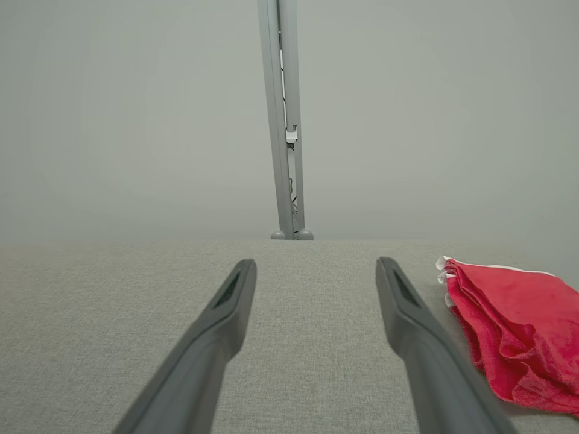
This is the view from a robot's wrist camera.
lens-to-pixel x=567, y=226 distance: 68 cm
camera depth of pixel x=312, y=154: 71 cm
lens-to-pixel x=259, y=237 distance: 81 cm
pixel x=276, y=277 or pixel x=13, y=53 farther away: pixel x=13, y=53
